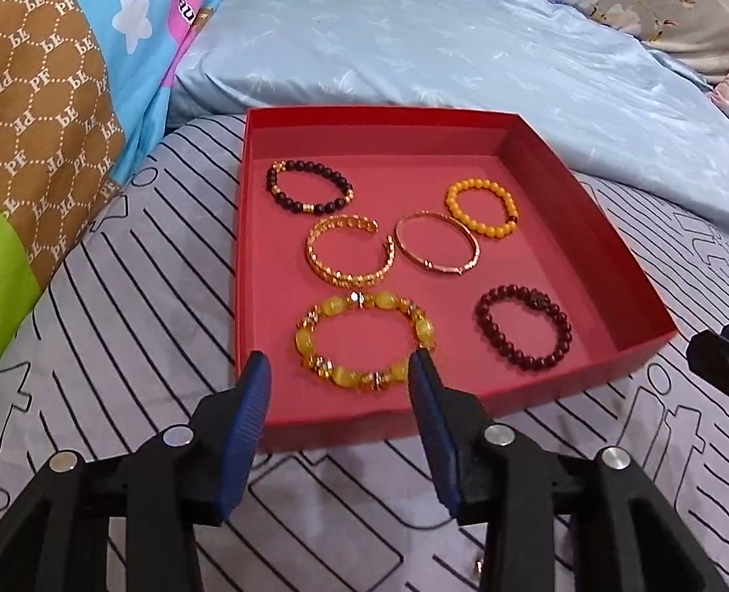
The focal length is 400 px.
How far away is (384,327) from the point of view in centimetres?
23.0

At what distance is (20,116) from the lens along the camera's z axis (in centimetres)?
17.6

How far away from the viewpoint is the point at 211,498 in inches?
2.58

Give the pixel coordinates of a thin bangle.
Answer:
[436, 243]

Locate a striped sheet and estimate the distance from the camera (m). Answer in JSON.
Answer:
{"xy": [338, 517], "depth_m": 0.166}

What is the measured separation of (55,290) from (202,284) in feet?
0.353

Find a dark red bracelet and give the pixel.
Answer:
[524,330]

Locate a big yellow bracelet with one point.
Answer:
(364,343)

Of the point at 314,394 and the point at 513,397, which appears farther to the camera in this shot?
the point at 314,394

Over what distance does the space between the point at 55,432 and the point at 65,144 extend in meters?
0.190

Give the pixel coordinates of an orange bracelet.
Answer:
(482, 207)

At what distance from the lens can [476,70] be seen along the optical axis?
1.363 feet

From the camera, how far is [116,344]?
0.651 ft

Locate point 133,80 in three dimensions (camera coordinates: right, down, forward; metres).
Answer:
(-0.206, -0.189, 0.280)

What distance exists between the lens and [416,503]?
0.570 feet

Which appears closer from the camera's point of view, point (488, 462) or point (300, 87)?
point (488, 462)

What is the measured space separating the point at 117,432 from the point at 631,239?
415 millimetres

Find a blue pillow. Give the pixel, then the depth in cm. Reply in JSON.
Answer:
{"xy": [469, 45], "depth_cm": 47.3}

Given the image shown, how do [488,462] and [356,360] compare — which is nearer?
[488,462]

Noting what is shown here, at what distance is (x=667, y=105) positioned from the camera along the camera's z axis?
53.4 cm

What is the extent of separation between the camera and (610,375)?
0.666 feet

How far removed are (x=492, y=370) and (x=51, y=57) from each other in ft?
1.190

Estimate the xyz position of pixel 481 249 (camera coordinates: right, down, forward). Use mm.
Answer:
(83, -32, 278)
